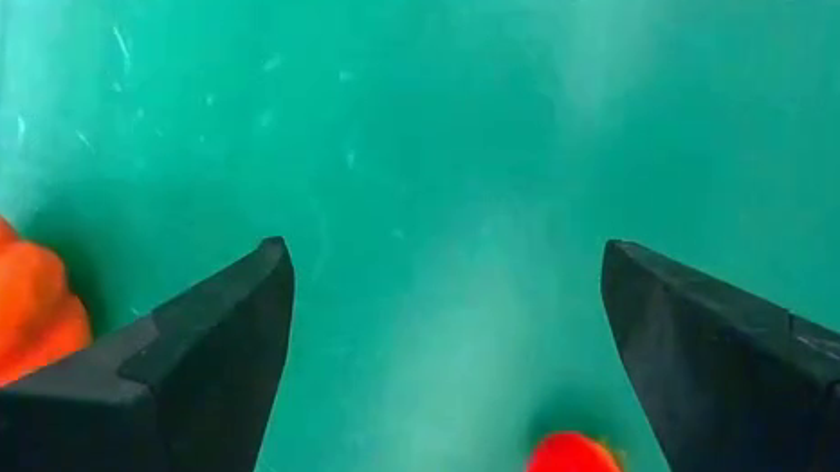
distance left right from fingers to the red ball?
a) 40 millimetres left
b) 40 millimetres right
Answer: b)
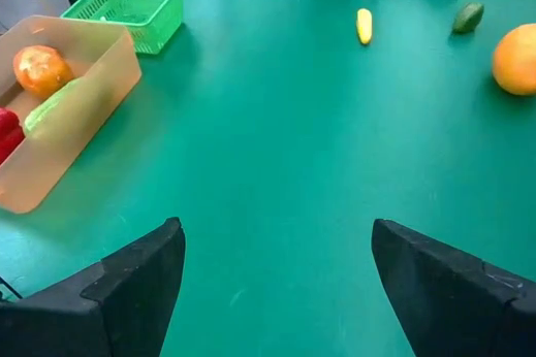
distance left right from fingers to the green cucumber located at (470,14)?
a) 252 millimetres right
b) 252 millimetres left
Answer: a)
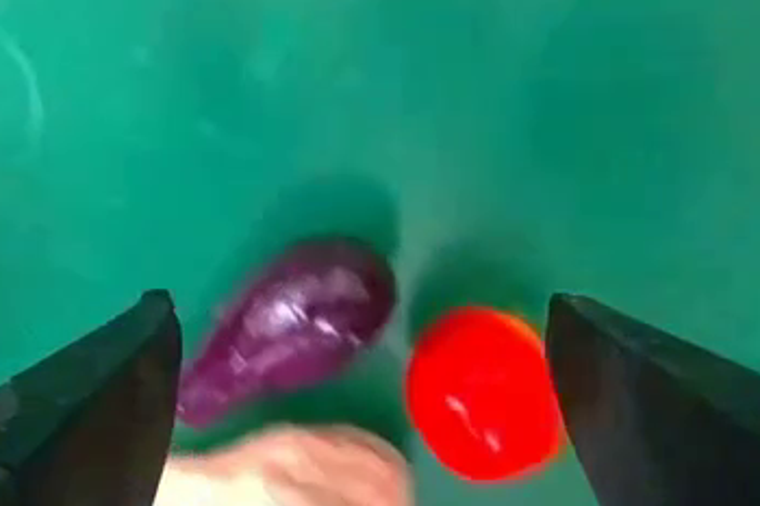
distance left right from fingers to the red pepper located at (478,385)?
a) 21 millimetres right
b) 21 millimetres left
Answer: a)
